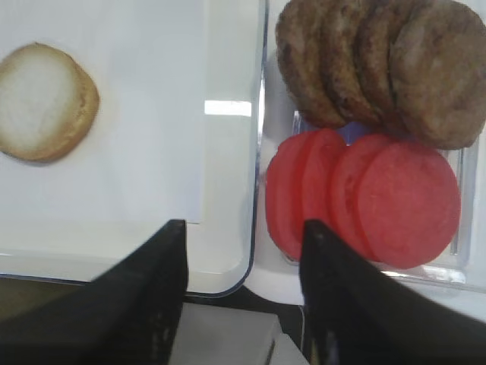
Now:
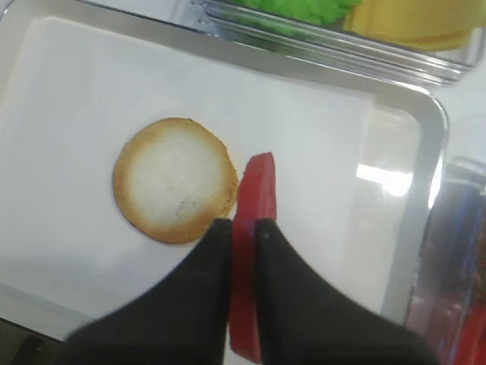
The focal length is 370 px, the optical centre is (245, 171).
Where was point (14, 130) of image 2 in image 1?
out of view
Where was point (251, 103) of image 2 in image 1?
[97, 15]
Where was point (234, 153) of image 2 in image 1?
[89, 65]
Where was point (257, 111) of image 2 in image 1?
[103, 20]
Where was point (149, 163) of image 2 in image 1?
[8, 92]
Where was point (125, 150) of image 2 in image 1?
out of view
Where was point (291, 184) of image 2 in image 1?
[146, 80]
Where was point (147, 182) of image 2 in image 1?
[9, 109]
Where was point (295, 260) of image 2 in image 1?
on the gripper
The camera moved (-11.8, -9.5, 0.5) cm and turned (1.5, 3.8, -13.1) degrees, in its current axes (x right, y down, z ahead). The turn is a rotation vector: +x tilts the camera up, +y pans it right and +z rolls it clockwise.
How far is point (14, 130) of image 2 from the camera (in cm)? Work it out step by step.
In image 1: out of view, so can't triangulate
Estimated depth ≈ 31.3 cm
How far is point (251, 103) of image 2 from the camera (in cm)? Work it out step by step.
In image 1: (97, 15)
Lens distortion: small
Corrected for the turn = (97, 15) rotated by (-1.5, -3.8, 13.1) degrees = (109, -10)
Shift in x = 109 − 251 = -142 px
Pixels from centre = 109 − 245 = -136 px
Depth = (focal length × move right − pixels from centre × move ahead) ÷ shift = (370 × (-11.8) − (-136) × 0.5) ÷ (-142) = (-4366 − (-68)) ÷ (-142) = -4298 ÷ (-142) = 30.3 cm
